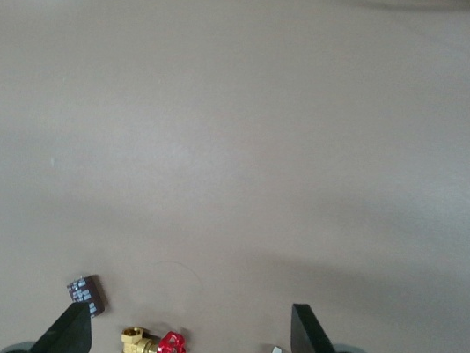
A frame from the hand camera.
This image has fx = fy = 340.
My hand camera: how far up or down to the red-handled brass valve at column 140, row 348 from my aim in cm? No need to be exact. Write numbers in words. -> Down: thirteen centimetres
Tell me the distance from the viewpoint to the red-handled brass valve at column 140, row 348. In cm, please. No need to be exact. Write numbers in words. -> Thirty-nine centimetres
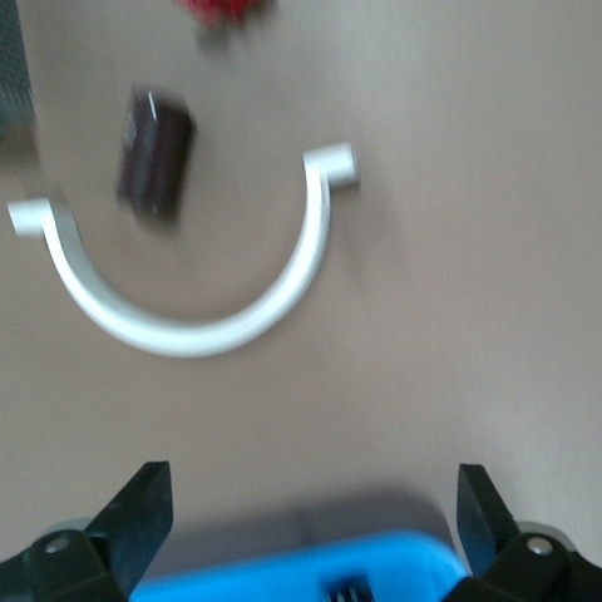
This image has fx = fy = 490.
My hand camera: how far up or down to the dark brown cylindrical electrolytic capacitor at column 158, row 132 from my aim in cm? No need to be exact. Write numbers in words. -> Up: fifteen centimetres
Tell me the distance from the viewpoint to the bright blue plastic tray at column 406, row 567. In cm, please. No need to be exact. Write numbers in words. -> Thirty centimetres
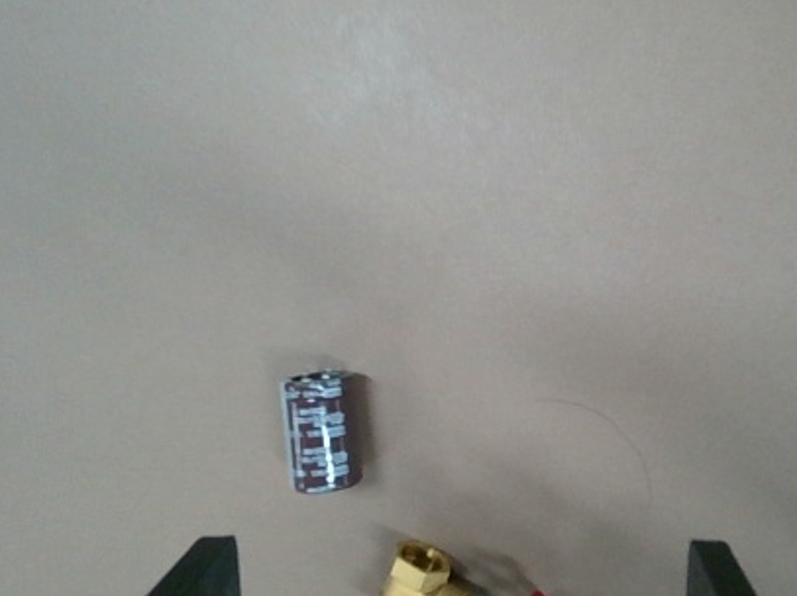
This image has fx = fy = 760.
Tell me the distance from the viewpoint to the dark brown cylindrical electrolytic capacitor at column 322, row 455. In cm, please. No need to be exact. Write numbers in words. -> Thirty-one centimetres
